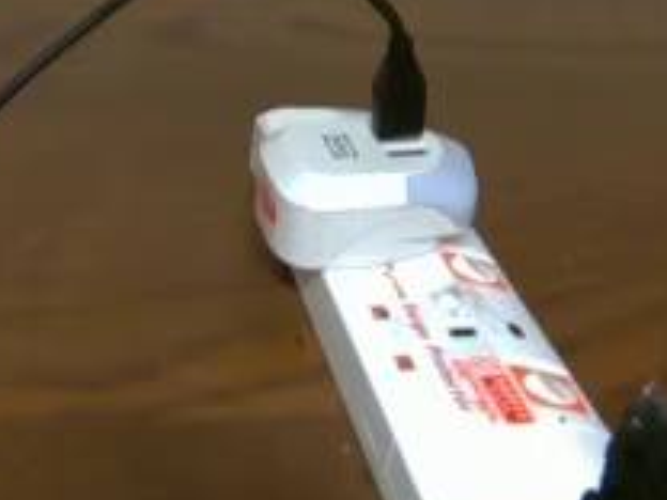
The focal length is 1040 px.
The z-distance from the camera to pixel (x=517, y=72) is 55.2 cm.
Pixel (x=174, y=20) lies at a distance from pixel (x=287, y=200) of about 24.5 cm.
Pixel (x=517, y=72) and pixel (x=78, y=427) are 32.0 cm apart.
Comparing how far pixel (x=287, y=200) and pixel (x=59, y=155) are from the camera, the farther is pixel (x=59, y=155).
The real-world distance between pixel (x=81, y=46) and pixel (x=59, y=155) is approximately 10.5 cm.
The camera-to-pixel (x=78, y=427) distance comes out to 32.1 cm.
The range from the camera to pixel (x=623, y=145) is 50.4 cm.
